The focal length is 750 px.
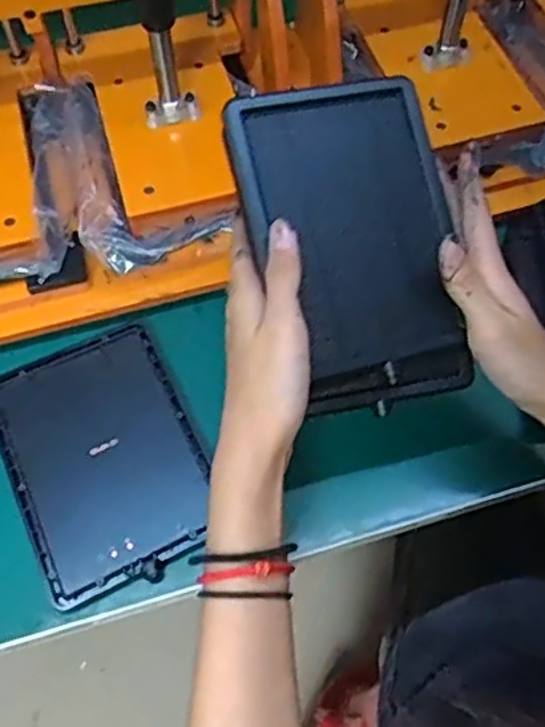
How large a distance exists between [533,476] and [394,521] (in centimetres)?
10.0

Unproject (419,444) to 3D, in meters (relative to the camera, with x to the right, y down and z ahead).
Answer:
(0.101, 0.055, 0.511)

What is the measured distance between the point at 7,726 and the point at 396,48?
100.2 cm

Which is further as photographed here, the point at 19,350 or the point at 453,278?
the point at 19,350

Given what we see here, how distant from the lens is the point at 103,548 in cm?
47.2

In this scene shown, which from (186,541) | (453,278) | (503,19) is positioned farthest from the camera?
(503,19)

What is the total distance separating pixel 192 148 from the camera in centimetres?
56.4

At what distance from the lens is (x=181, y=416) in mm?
505

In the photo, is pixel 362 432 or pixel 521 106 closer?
pixel 362 432

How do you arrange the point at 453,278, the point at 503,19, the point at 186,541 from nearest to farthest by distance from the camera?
the point at 453,278, the point at 186,541, the point at 503,19

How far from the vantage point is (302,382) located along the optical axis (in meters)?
0.374

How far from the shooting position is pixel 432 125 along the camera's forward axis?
56.1 centimetres

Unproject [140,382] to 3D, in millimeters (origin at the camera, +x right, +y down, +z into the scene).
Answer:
(-90, 12, 516)

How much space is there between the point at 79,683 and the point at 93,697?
0.090 ft

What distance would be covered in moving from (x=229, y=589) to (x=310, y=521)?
14.5cm

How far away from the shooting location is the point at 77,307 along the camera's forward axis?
1.755ft

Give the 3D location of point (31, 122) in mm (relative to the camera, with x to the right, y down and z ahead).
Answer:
(-186, -185, 570)

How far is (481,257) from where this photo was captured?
411 mm

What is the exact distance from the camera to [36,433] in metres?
0.502

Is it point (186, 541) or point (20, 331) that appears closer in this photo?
point (186, 541)

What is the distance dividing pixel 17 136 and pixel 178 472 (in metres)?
0.274

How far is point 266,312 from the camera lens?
37.7cm

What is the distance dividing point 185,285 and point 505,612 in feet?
1.164
